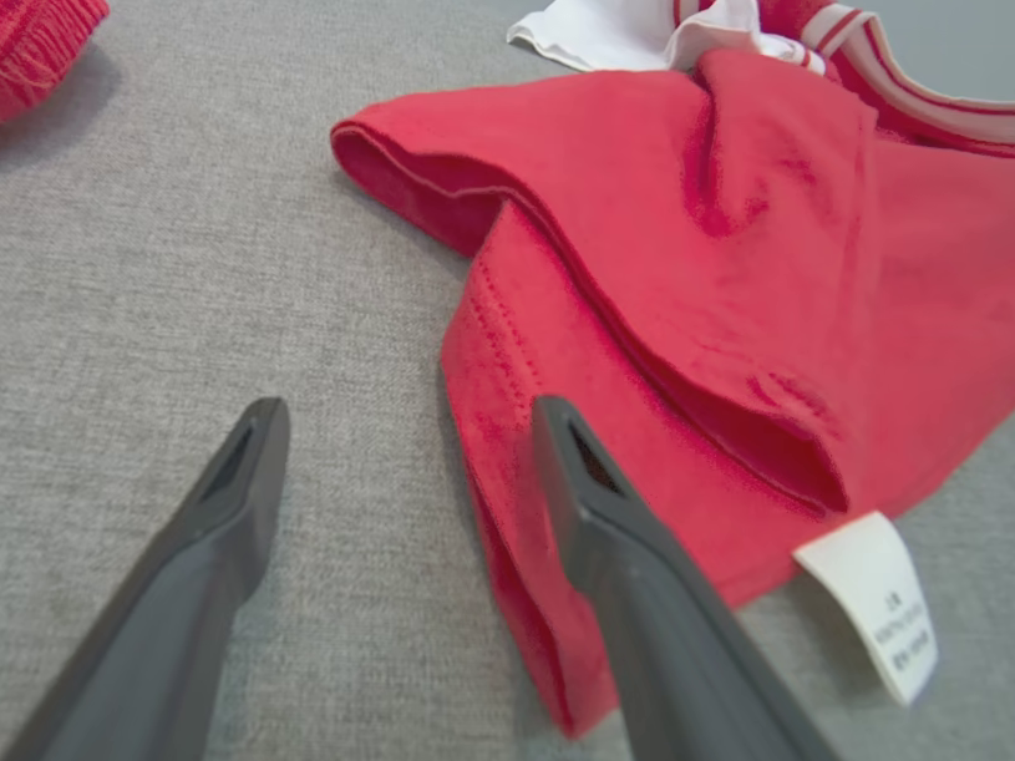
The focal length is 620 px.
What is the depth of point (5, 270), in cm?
13.1
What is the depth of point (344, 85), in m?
0.210
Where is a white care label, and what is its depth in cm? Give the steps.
Location: (858, 559)
Opposite edges: (835, 530), (933, 668)
Size in pixels = sqrt((933 - 835)**2 + (668 - 530)**2) = 169 px
Real size ~ 2.9 cm
Depth = focal length * real size / size in pixels = 620 * 2.9 / 169 = 10.6 cm
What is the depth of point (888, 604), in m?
0.110
